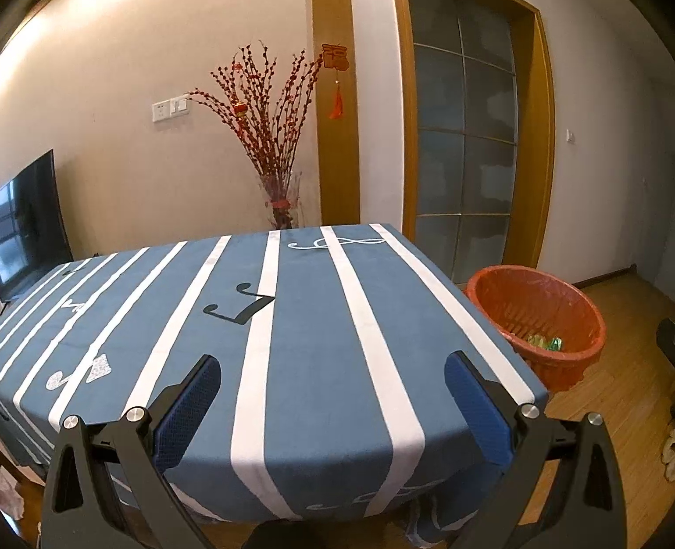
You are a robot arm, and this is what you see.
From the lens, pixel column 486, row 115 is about 1262 mm away.
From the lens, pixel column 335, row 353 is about 287 mm away.
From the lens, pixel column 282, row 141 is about 703 mm away.
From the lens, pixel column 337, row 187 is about 1053 mm away.
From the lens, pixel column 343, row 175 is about 1034 mm away.
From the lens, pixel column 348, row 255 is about 530 mm away.
